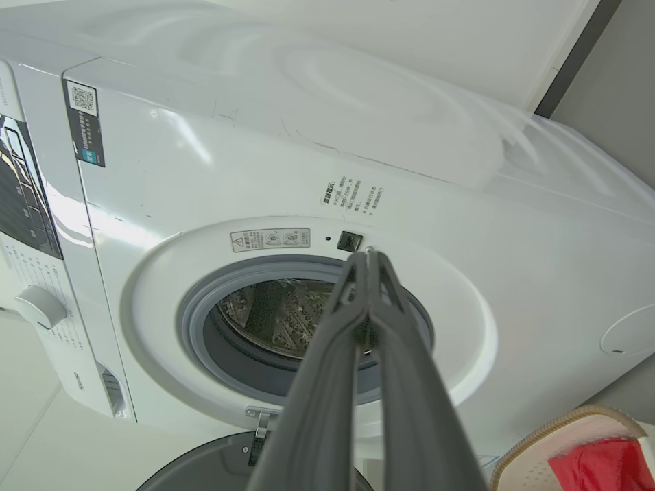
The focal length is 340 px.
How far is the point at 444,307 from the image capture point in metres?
0.398

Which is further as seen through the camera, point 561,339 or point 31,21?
point 561,339

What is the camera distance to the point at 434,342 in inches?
17.34

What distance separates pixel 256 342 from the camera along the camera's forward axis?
626 mm

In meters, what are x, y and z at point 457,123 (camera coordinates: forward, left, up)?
(0.441, -0.175, 0.166)

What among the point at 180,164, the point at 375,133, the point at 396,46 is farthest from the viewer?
the point at 396,46

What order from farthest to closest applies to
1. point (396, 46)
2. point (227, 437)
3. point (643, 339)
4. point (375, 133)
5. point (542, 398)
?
point (396, 46)
point (227, 437)
point (542, 398)
point (643, 339)
point (375, 133)

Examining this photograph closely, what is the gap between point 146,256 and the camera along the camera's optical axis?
0.356 m

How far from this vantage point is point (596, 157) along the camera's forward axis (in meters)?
0.542

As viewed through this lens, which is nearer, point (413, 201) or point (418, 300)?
point (413, 201)

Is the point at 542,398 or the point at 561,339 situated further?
the point at 542,398

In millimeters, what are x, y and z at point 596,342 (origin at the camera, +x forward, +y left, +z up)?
(397, -346, -126)

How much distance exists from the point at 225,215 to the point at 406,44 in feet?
2.119

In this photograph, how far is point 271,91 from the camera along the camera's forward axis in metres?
0.326

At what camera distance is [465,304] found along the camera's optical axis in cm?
39.0

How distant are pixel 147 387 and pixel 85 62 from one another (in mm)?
454

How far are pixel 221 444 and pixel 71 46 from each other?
0.558 meters

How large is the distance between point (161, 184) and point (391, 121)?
0.236 m

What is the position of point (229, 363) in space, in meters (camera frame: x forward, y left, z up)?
(0.542, 0.151, -0.184)

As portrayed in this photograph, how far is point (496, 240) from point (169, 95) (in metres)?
0.300

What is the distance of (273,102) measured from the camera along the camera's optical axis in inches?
12.04

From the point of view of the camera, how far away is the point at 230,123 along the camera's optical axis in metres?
0.260

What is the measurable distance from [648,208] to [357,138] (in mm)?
405
